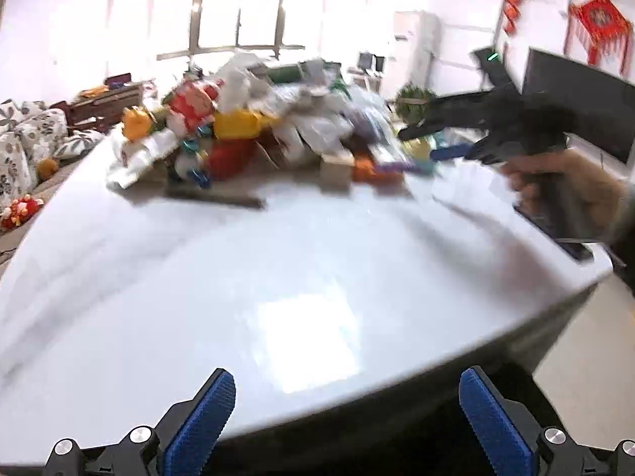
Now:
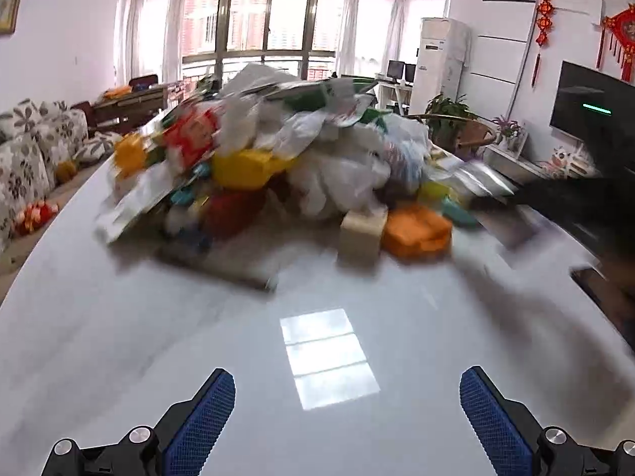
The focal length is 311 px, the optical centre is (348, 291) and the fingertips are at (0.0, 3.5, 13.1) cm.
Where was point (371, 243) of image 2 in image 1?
[345, 171]
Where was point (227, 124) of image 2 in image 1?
[225, 92]
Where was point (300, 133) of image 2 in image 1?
[282, 99]
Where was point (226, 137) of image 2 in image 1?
[224, 102]
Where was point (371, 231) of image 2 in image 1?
[341, 166]
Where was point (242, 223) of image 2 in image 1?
[235, 169]
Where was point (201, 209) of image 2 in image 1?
[204, 157]
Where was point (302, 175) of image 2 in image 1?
[284, 131]
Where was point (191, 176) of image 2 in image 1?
[195, 134]
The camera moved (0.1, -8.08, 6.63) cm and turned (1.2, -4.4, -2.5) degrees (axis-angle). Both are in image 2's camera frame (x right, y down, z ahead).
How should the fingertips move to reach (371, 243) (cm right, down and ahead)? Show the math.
In image 1: (345, 171)
Lens distortion: too large to triangulate
Depth by eye ≈ 27.3 cm
Right of the camera = (x - centre x) × depth / focal length = (371 - 348) × 27.3 / 311 = 2.0 cm
Down from the camera = (y - centre y) × depth / focal length = (243 - 291) × 27.3 / 311 = -4.2 cm
From the fingertips = (right, down, depth) - fingertips = (2.0, -4.2, 27.3) - (0.0, 3.5, 13.1) = (2.0, -7.7, 14.2) cm
Would closing now pinch that exact spot? no
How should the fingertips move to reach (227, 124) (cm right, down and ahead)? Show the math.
In image 1: (225, 92)
Lens distortion: too large to triangulate
Depth by eye ≈ 22.9 cm
Right of the camera ≈ -10.6 cm
Down from the camera ≈ -14.7 cm
From the fingertips = (right, down, depth) - fingertips = (-10.6, -14.7, 22.9) - (0.0, 3.5, 13.1) = (-10.6, -18.2, 9.8) cm
Would closing now pinch that exact spot? no
